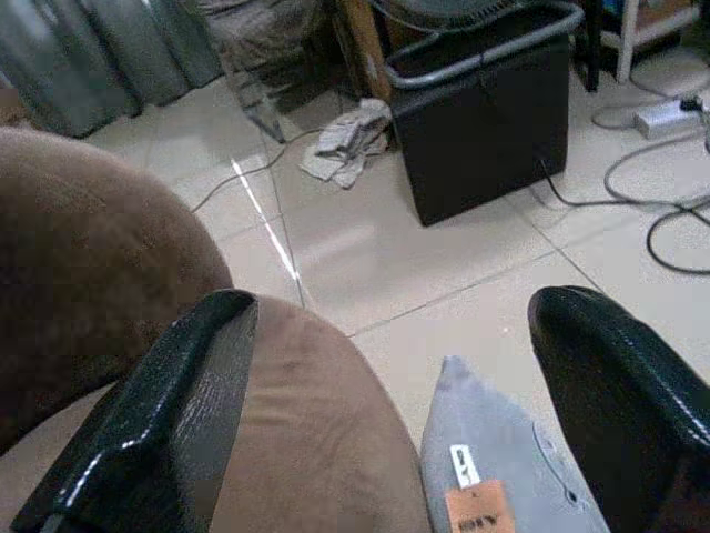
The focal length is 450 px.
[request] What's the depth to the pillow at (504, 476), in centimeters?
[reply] Approximately 32.0 centimeters.
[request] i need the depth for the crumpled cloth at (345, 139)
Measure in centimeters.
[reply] Approximately 132.3 centimeters.
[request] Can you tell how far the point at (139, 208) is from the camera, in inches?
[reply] Approximately 17.7 inches.
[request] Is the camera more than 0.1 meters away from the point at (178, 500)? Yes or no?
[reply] No.
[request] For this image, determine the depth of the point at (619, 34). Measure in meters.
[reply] Approximately 1.199 meters.
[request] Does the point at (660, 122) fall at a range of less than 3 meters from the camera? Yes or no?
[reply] Yes.
